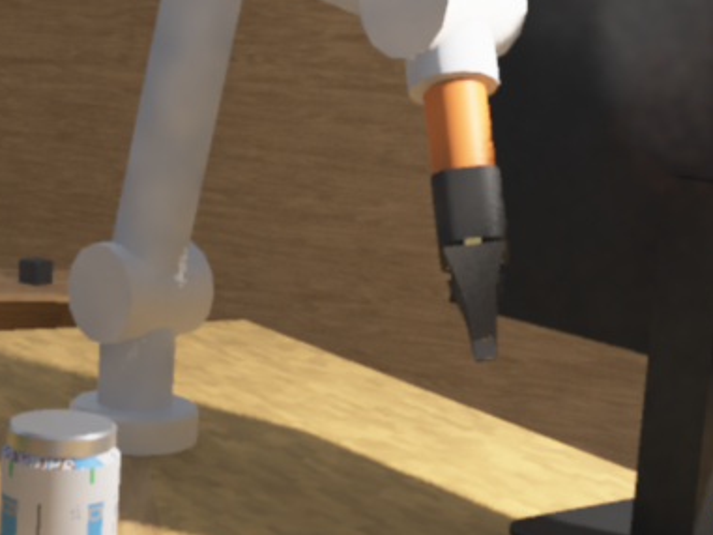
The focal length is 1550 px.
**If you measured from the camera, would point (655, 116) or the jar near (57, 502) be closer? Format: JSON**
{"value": "jar near (57, 502)"}

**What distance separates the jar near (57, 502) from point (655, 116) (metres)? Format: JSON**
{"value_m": 0.51}

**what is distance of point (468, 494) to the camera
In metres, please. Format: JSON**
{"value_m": 1.27}

